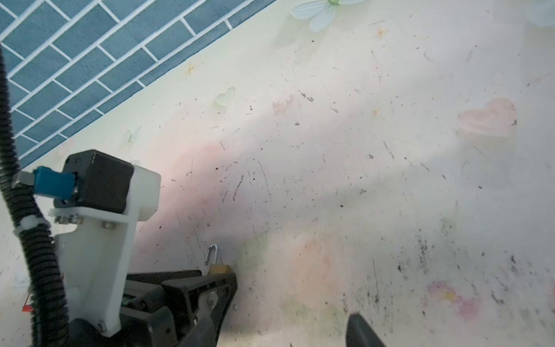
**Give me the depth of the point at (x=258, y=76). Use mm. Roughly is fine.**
360 millimeters.

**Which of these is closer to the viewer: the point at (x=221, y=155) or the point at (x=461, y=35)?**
The point at (x=461, y=35).

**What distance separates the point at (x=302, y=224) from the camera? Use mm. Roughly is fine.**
232 millimeters.

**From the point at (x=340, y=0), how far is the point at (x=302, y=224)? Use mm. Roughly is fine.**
290 millimeters.

